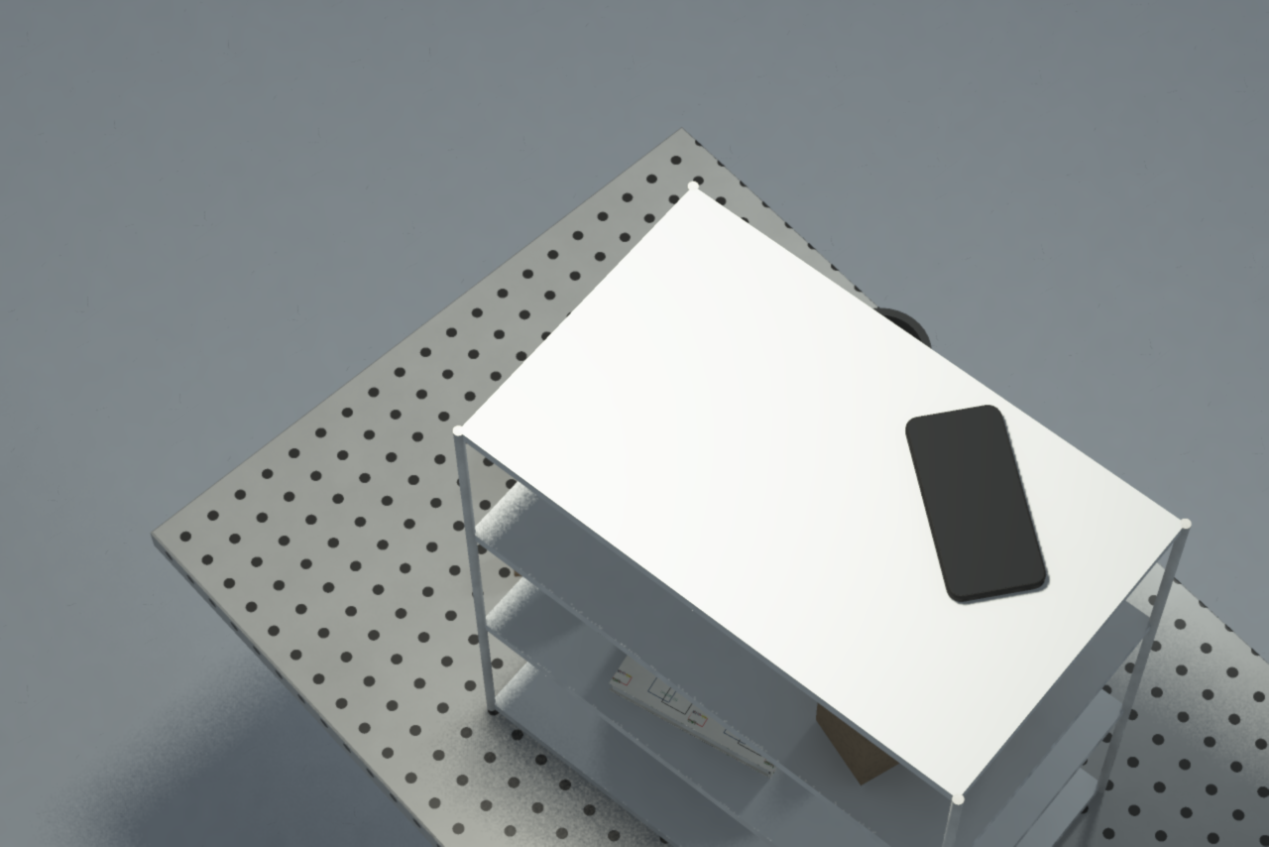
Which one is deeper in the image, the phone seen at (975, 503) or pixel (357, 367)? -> pixel (357, 367)
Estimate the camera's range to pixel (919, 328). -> 2.92 meters
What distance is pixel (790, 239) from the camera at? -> 3.02 meters
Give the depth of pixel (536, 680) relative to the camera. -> 2.80 meters
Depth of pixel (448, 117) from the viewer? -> 4.16 meters
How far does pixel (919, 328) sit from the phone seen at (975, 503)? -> 0.63 meters
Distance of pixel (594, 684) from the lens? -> 2.61 meters
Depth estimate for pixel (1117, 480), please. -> 2.32 meters
